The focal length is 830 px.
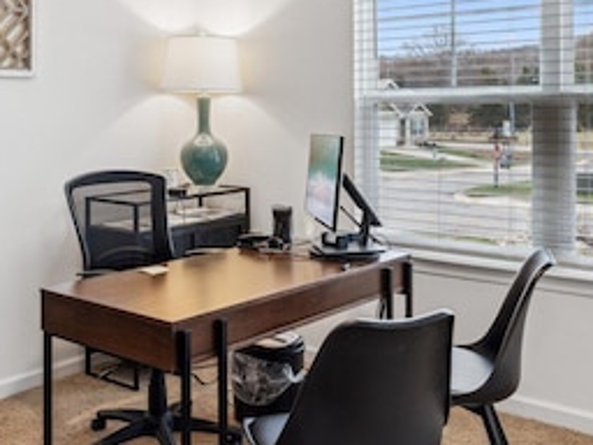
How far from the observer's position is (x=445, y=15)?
3683 millimetres

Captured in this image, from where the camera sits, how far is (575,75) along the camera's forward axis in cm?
337

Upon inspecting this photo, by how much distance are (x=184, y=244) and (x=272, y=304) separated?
60.7 inches

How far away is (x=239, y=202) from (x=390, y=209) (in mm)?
809

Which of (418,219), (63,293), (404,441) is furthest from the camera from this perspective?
(418,219)

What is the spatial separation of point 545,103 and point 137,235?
1.75 meters

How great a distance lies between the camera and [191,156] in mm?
4155

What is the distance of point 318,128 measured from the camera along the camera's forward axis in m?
4.09

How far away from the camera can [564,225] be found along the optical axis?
11.4 ft

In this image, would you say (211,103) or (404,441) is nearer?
(404,441)

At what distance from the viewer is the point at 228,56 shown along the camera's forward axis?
4147mm

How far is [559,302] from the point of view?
3.47m

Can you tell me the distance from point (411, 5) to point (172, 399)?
2.04 meters

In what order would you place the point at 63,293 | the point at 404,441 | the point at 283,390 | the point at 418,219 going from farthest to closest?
the point at 418,219
the point at 283,390
the point at 63,293
the point at 404,441

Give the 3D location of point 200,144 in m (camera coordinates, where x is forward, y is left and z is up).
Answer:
(4.16, 0.49, 0.39)

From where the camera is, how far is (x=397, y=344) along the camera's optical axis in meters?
1.86

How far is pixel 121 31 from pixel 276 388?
6.36 ft

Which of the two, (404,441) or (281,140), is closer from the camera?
(404,441)

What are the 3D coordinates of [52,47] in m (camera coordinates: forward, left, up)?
(3.74, 1.14, 0.81)

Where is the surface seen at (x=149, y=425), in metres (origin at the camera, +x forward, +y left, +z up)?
(3.13, 0.55, -0.73)

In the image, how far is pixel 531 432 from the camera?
3453 mm

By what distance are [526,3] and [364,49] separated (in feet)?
2.62

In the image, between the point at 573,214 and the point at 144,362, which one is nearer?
the point at 144,362
